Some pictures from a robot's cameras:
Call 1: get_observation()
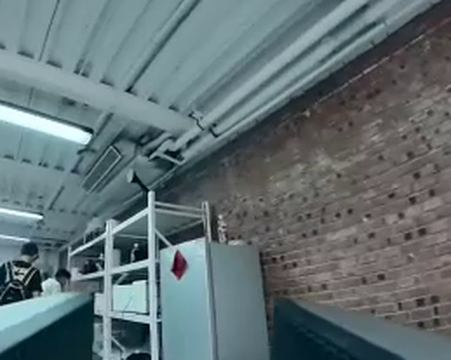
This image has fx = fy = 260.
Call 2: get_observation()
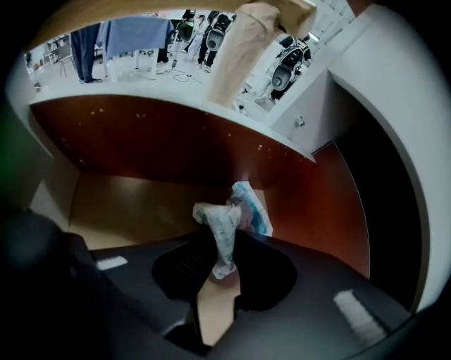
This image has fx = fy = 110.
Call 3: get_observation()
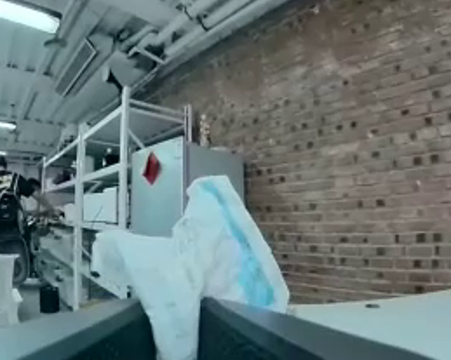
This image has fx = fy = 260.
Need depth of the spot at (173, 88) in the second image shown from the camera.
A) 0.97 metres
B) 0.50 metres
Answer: A
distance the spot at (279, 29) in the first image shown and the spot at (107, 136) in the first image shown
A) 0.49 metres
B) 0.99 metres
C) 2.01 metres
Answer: C
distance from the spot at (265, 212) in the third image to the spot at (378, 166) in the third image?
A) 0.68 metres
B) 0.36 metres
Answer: A
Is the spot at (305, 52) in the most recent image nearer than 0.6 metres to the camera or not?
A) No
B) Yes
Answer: A
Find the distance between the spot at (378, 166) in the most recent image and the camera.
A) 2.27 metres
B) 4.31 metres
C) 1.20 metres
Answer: C
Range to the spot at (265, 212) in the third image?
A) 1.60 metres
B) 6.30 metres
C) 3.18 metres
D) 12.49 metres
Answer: A
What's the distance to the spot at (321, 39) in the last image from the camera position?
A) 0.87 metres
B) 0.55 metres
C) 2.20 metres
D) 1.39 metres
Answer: D
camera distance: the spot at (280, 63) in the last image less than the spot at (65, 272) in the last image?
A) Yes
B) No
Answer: A
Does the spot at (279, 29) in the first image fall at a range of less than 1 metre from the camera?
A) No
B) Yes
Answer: A
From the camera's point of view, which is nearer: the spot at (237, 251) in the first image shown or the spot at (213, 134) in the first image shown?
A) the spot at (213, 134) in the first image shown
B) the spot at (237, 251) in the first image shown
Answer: B
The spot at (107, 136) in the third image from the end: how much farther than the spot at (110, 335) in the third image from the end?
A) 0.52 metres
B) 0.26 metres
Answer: A
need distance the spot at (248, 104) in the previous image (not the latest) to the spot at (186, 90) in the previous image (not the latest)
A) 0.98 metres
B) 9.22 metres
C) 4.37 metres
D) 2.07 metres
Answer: A
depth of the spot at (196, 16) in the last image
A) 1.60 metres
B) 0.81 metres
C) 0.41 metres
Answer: A
